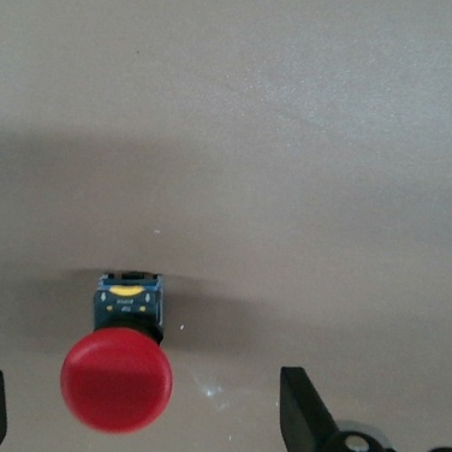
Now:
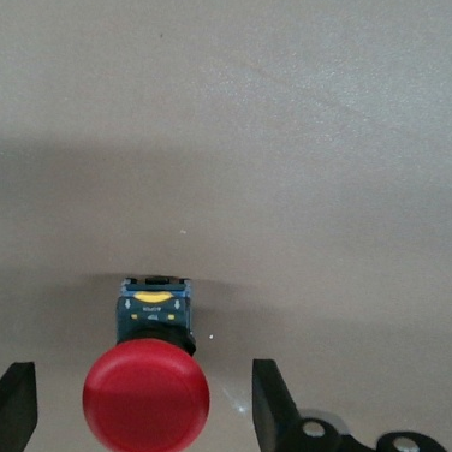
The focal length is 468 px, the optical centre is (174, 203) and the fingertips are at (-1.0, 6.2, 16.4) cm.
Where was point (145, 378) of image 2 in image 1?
[116, 362]
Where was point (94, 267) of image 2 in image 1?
[75, 262]
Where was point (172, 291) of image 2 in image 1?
[145, 286]
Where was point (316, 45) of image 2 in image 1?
[279, 63]
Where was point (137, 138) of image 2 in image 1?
[115, 145]
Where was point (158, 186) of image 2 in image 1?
[134, 189]
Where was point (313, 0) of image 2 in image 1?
[277, 21]
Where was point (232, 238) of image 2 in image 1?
[203, 238]
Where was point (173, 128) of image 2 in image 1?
[148, 136]
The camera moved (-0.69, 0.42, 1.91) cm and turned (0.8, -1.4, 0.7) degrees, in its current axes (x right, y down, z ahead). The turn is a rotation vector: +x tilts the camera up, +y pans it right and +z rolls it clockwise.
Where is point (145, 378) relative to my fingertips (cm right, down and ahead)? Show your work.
Same point in image 1: (116, 362)
Lens distortion: small
Without the rotation = (116, 362) rotated by (-0.8, 1.4, -0.7) degrees = (129, 370)
Parallax in x = 129 − 145 = -16 px
Pixels from centre = 129 − 174 = -45 px
Depth = (focal length × move right − pixels from centre × move ahead) / parallax = (468 × (-0.69) − (-45) × 1.91) / (-16) = (-322.92 − (-85.95)) / (-16) = -236.97 / (-16) = 14.8 cm
Right of the camera = (x − centre x) × depth / focal length = (145 − 174) × 14.8 / 468 = -0.9 cm
Down from the camera = (y − centre y) × depth / focal length = (378 − 203) × 14.8 / 468 = 5.5 cm
From the fingertips = (right, down, depth) − fingertips = (-0.9, 5.5, 14.8) − (-1.0, 6.2, 16.4) = (0.1, -0.7, -1.6) cm
Between the fingers? yes
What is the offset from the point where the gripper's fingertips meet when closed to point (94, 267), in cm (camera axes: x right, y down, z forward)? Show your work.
Same point in image 1: (75, 262)
Lens distortion: small
Without the rotation = (75, 262) rotated by (-0.8, 1.4, -0.7) degrees = (87, 269)
Parallax in x = 87 − 94 = -7 px, too small to triangulate
Depth by eye ≈ 21.0 cm
Right of the camera = (x − centre x) × depth / focal length = (94 − 174) × 21.0 / 468 = -3.6 cm
Down from the camera = (y − centre y) × depth / focal length = (267 − 203) × 21.0 / 468 = 2.9 cm
From the fingertips = (right, down, depth) − fingertips = (-3.6, 2.9, 21.0) − (-1.0, 6.2, 16.4) = (-2.6, -3.3, 4.6) cm
Between the fingers? no
